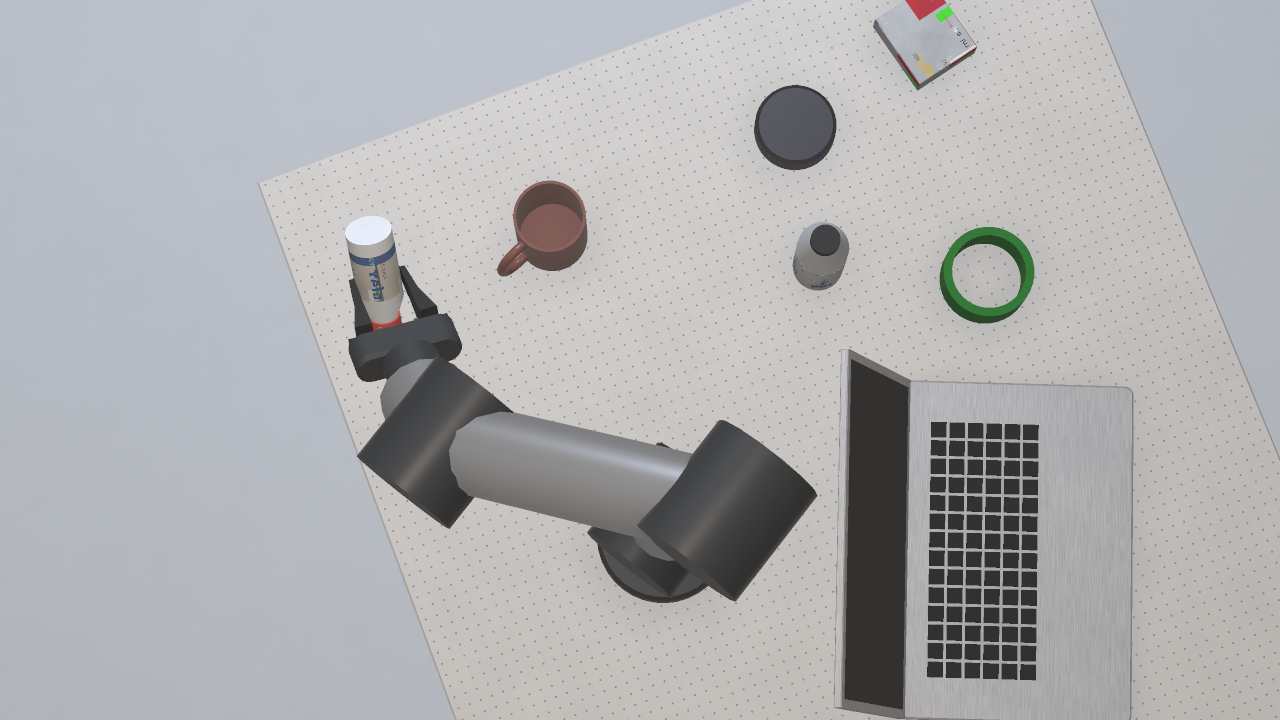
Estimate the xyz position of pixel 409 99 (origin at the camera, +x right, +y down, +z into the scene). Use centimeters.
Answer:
(-30.5, -34.4, 437.8)

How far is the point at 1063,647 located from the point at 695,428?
439mm

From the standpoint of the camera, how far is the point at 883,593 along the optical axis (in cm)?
331.8

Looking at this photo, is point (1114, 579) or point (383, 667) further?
point (383, 667)

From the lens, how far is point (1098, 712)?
337.8 cm

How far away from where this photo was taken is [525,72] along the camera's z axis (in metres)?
4.38

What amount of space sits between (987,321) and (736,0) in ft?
3.55

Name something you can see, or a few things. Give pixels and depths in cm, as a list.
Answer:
- can (795,127): 344.6 cm
- box (924,39): 346.4 cm

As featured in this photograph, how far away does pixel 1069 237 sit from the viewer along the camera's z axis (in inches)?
136.37

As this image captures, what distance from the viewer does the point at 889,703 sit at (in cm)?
332.7

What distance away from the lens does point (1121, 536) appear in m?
3.40

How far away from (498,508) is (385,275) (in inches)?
16.74

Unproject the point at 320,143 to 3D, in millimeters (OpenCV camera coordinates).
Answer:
(-421, -285, 4370)

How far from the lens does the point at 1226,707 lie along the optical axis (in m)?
3.39

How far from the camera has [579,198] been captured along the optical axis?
11.017 feet

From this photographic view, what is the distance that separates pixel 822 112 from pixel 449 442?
2.475 ft

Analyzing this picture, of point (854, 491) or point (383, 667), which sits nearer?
point (854, 491)
